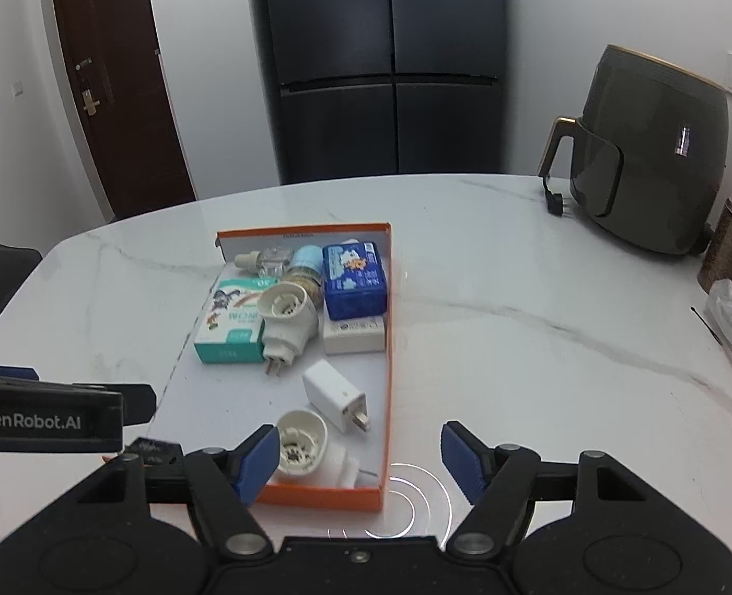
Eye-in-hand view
Q: In terms of distance from the camera, does the point at 82,136 exceed the white charger at 334,393?
A: No
B: Yes
A: B
Q: In terms of distance from the camera, does the point at 61,261 exceed the point at 73,306?
A: Yes
B: No
A: A
Q: In terms of distance from the camera, does the point at 152,431 exceed the point at 518,218?
A: Yes
B: No
A: B
Q: In terms of distance from the camera, does the point at 530,284 exceed the point at 391,21?
A: No
B: Yes
A: A
Q: What's the straight distance from the white charger at 334,393 over to the point at 518,218?
A: 0.433 m
B: 0.637 m
A: A
